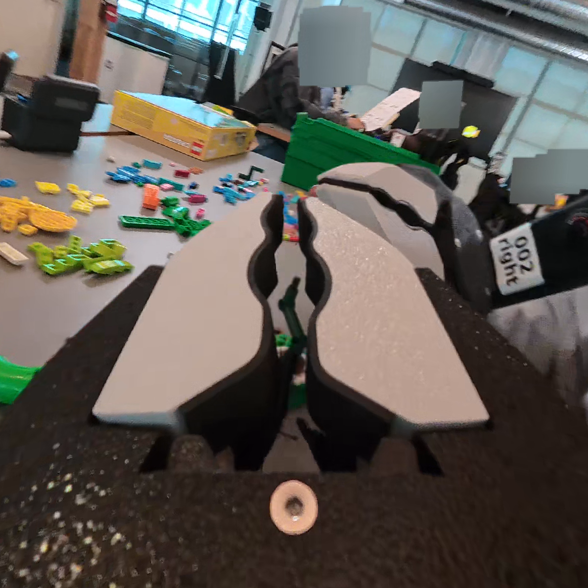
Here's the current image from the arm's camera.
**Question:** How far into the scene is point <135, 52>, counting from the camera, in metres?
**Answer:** about 3.961 m

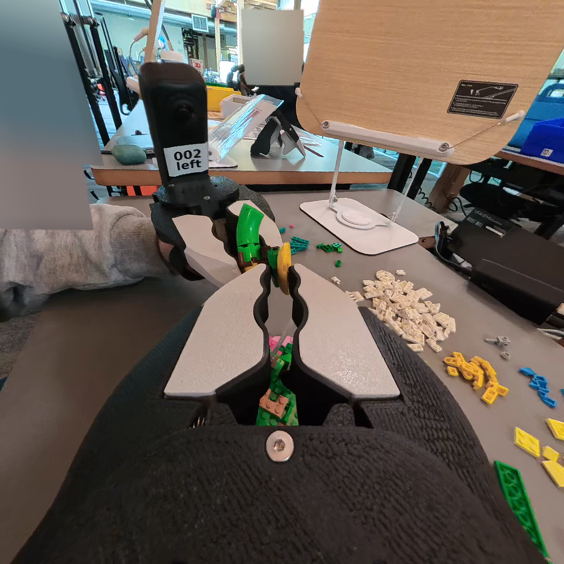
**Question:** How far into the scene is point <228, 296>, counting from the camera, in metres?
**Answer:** about 0.101 m

